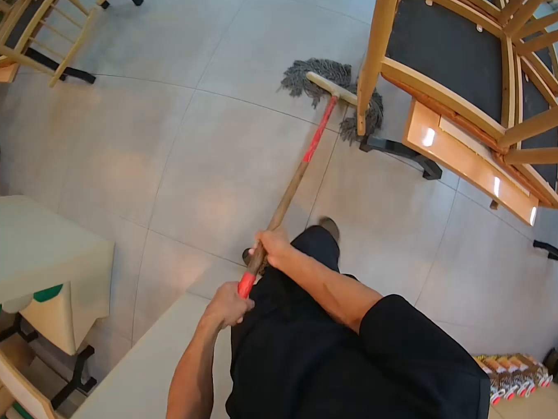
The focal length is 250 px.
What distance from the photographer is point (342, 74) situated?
1.188 metres

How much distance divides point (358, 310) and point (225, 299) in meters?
0.240

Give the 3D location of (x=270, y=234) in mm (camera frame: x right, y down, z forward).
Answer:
(-17, 52, 533)

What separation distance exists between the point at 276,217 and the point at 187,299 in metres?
0.945

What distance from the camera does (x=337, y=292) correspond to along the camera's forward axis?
419mm

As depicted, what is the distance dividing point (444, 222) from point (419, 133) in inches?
39.59

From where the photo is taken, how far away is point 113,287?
4.230 ft

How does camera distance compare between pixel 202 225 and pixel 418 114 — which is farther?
pixel 202 225

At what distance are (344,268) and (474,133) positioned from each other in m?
0.947

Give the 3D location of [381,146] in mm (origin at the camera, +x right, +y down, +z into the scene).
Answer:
(484, -306, 1114)

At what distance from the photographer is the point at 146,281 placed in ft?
4.224

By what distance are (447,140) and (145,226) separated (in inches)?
55.26

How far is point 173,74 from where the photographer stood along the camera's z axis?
113.9cm

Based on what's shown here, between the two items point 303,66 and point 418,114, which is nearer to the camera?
point 418,114

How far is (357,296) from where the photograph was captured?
15.97 inches

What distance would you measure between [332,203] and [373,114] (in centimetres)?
51.4

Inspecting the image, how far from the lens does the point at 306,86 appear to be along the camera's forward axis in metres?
1.207

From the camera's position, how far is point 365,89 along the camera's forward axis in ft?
1.941

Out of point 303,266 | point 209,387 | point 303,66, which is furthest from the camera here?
point 303,66

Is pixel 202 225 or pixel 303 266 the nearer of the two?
pixel 303 266

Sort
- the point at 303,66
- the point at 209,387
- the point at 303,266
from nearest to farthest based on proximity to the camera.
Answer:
1. the point at 209,387
2. the point at 303,266
3. the point at 303,66

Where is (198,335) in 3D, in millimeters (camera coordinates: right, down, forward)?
(-140, 213, 379)

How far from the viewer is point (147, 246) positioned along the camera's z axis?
127.9 cm
